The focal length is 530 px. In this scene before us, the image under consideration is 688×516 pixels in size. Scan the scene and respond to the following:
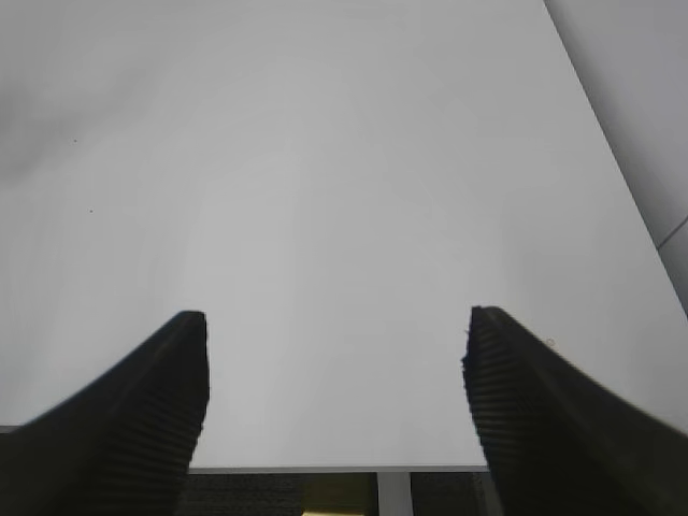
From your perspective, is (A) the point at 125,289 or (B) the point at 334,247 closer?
(A) the point at 125,289

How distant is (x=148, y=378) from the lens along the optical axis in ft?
0.29

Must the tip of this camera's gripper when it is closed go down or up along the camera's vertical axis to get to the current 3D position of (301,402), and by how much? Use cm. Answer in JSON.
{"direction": "down", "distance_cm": 8.2}

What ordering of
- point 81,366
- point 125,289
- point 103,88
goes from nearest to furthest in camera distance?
point 81,366
point 125,289
point 103,88

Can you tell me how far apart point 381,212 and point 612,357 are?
20.5 centimetres

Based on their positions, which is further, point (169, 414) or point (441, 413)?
point (441, 413)

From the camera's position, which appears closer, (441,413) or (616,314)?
(441,413)

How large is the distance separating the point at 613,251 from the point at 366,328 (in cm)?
22.7

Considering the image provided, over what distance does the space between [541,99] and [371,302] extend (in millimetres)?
311

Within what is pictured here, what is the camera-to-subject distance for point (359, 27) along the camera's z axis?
0.59 metres

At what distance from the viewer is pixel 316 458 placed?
0.33 m

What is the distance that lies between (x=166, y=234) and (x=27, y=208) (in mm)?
107

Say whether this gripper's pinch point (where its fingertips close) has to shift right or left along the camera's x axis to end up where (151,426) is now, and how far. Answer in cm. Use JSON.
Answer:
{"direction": "left", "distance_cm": 3.1}

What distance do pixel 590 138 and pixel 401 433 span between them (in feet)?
1.18

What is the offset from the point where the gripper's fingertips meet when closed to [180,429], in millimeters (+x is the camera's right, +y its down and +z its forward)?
(-30, 11, -20)

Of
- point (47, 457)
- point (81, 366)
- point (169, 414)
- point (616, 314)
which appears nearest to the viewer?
point (47, 457)

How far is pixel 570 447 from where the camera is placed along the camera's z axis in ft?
0.24

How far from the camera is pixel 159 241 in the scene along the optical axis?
402 mm

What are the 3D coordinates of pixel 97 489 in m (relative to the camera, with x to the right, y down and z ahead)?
(-0.032, 0.032, 0.068)

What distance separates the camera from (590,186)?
488mm

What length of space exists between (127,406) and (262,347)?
0.29 metres

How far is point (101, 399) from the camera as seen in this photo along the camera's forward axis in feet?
0.27

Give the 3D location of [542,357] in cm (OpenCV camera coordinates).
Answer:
(3.5, 2.1, 9.4)

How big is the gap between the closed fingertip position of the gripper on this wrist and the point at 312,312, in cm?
26.4

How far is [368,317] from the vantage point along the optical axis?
385mm

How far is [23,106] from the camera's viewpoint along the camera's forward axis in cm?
46.7

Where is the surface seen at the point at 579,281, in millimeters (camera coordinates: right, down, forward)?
(187, 34, 426)
